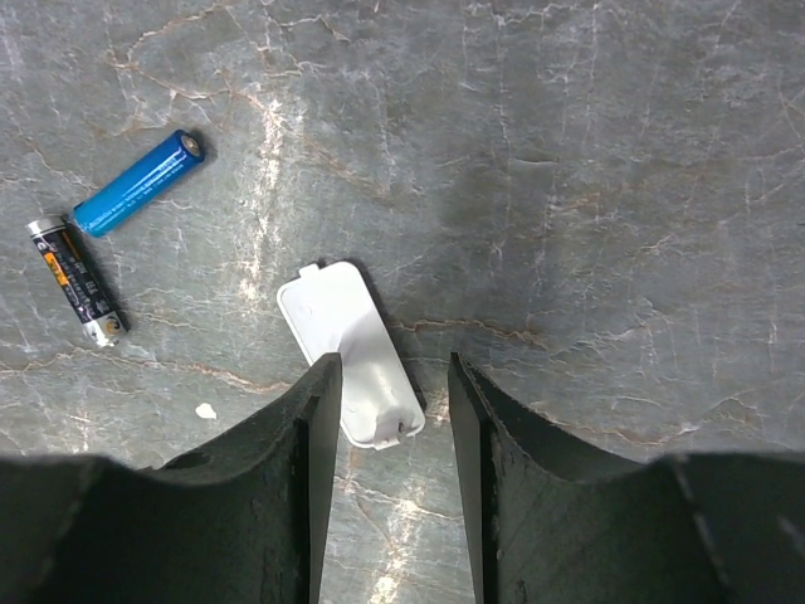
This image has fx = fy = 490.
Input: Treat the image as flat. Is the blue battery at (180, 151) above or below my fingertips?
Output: above
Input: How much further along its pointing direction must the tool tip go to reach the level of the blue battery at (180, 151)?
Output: approx. 34 mm
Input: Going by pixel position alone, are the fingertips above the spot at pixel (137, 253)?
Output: no
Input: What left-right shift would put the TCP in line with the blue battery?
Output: left 56 mm
